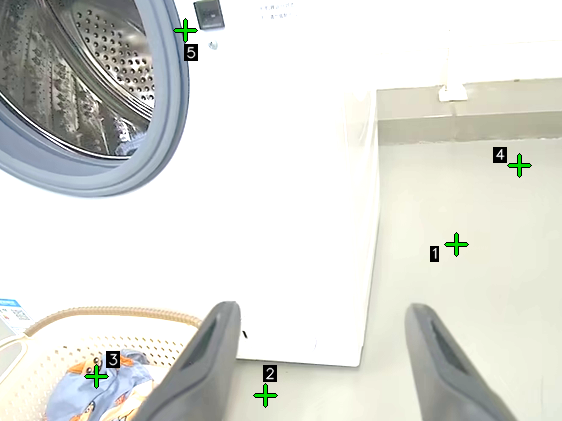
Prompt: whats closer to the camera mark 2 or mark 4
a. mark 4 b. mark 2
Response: b. mark 2

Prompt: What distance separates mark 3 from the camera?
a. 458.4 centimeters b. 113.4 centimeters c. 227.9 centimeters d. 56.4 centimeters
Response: d. 56.4 centimeters

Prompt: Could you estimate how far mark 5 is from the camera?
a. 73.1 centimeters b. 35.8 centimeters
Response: b. 35.8 centimeters

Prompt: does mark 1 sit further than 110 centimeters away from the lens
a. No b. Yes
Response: a. No

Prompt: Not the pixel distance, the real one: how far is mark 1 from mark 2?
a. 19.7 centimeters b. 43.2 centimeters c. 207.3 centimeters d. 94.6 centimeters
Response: b. 43.2 centimeters

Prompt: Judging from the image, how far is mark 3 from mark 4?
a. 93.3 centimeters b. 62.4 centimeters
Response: a. 93.3 centimeters

